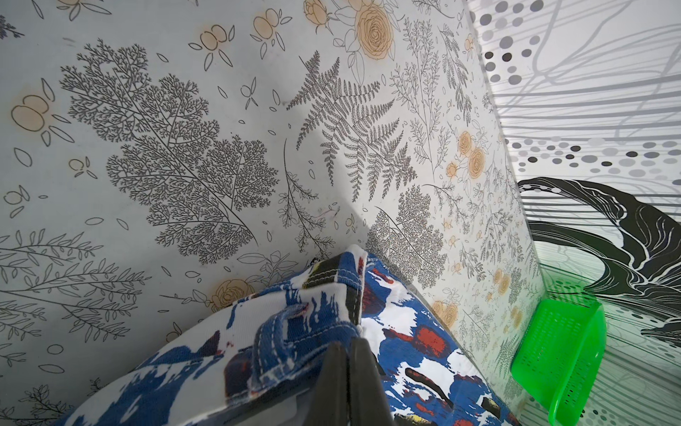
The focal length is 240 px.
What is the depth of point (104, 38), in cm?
12.7
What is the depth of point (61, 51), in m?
0.120
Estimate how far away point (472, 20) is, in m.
0.288
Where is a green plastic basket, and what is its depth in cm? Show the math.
Pixel: (557, 361)
Edges: (541, 403), (579, 305)
Apparent span = √((579 − 541)² + (403 − 305)²) = 105 px
Physical span ≈ 22.2 cm
Distance from the camera = focal length × physical span ÷ apparent span = 240 × 22.2 ÷ 105 = 50.7 cm
